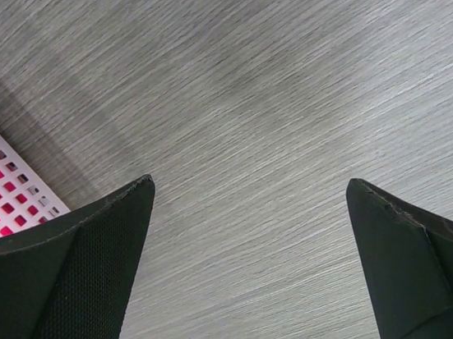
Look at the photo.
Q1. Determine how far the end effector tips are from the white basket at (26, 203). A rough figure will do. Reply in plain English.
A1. Around 166 millimeters, I'd say.

